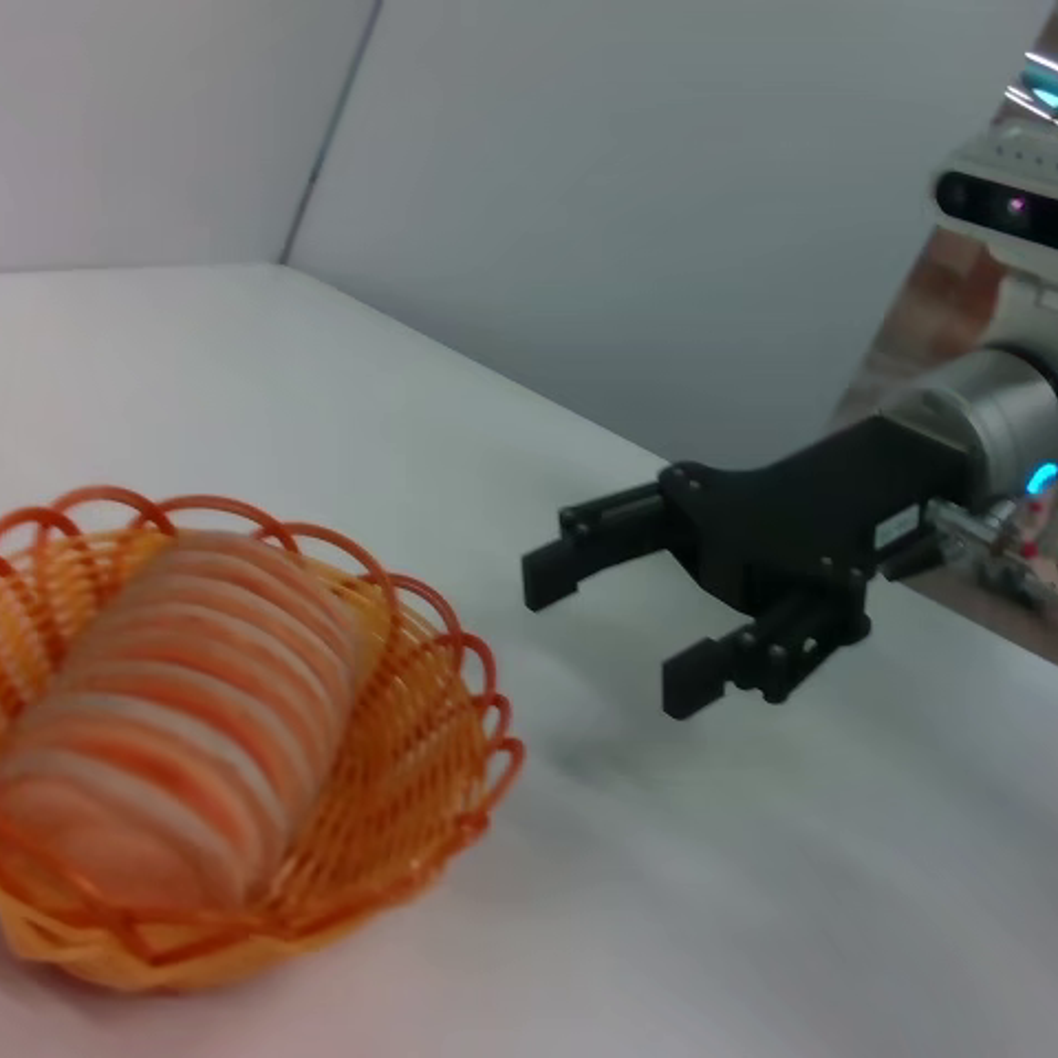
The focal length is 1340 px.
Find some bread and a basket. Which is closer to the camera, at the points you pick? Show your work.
Bread: pixel (168, 765), depth ≈ 26.2 cm
Basket: pixel (428, 759), depth ≈ 35.2 cm
Depths: 26.2 < 35.2
Closer: bread
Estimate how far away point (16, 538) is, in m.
0.42
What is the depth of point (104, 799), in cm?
25.4
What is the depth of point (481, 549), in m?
0.57
